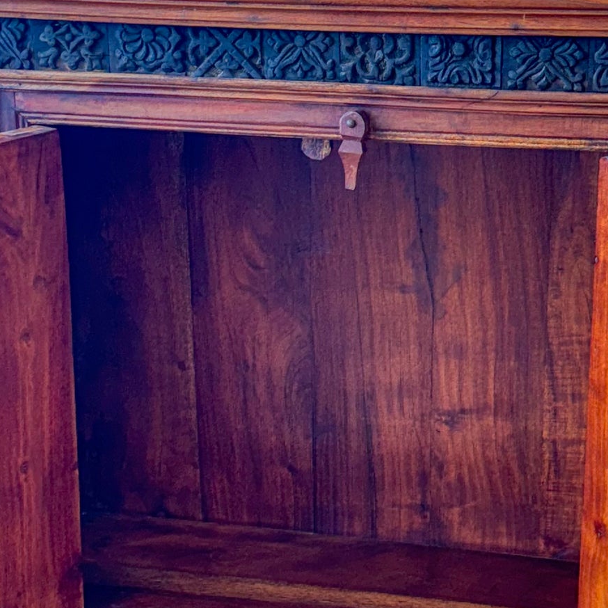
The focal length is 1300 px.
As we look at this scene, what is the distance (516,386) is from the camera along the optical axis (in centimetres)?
193

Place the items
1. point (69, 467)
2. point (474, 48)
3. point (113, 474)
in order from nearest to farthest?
point (474, 48) → point (69, 467) → point (113, 474)

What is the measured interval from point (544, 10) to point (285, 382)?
824 millimetres

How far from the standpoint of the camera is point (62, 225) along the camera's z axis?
5.46ft

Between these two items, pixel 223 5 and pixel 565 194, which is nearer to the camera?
pixel 223 5

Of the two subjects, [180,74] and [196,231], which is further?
[196,231]

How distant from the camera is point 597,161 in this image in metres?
1.81

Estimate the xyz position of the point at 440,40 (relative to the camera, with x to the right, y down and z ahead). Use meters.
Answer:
(0.15, -0.29, 1.44)

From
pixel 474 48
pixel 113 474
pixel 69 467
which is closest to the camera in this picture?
pixel 474 48

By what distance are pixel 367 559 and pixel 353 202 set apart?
1.76 feet

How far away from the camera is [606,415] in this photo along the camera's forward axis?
1.45m

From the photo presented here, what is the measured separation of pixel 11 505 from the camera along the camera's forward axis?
162cm

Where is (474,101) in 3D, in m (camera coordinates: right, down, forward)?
(0.19, -0.22, 1.44)

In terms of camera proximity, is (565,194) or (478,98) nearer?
(478,98)

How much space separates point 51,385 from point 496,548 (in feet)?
2.48

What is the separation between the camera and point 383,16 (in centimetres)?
143

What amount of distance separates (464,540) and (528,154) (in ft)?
2.01

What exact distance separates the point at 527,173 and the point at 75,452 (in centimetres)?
73

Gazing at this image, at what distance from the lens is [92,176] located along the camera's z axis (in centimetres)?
196

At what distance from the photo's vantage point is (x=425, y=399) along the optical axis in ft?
6.50

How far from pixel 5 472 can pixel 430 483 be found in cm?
70

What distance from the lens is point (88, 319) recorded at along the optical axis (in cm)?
204

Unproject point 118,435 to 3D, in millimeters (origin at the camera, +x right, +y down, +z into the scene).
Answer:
(-300, 212, 2106)
